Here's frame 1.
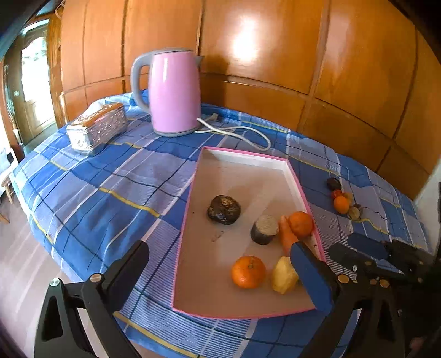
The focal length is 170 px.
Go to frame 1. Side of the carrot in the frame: right.
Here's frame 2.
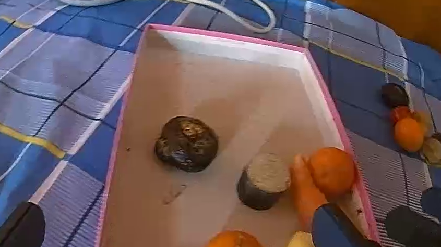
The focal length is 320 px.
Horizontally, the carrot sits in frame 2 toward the right.
